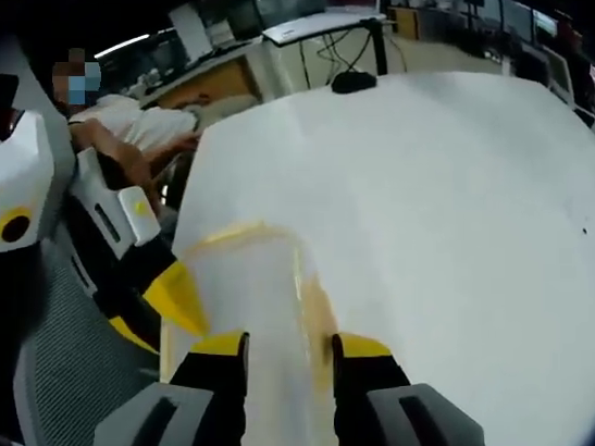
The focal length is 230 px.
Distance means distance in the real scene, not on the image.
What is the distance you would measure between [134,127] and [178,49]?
1.709m

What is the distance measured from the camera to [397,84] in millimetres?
395

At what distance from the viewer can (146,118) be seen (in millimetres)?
669

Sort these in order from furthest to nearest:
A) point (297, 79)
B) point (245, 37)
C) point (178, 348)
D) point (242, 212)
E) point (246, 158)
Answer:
1. point (297, 79)
2. point (245, 37)
3. point (246, 158)
4. point (242, 212)
5. point (178, 348)

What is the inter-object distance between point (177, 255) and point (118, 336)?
0.462 feet

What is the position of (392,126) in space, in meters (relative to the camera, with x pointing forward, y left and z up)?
(0.308, -0.144, 0.147)

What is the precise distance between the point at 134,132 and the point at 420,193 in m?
0.860

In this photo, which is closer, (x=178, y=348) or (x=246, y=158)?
(x=178, y=348)

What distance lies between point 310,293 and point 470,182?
22.9cm

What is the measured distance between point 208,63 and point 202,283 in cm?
185.3

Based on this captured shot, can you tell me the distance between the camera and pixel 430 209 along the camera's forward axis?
0.214 metres

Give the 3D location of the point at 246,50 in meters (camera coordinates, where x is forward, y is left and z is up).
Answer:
(1.416, 0.381, 1.374)

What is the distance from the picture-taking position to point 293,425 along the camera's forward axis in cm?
13.2

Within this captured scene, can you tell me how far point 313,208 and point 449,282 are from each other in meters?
0.161

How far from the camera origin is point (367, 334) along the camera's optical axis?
6.52 inches

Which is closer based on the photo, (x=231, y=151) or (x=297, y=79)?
(x=231, y=151)

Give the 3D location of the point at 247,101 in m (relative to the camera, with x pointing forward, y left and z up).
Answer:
(0.956, 0.227, 0.572)

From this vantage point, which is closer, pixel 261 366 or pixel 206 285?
pixel 261 366

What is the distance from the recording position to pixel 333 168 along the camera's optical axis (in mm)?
284

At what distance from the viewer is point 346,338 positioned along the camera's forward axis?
0.324 feet

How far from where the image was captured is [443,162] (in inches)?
9.63

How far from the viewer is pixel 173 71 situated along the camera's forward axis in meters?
1.625

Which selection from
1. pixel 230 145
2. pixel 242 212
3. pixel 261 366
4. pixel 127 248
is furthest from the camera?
pixel 230 145
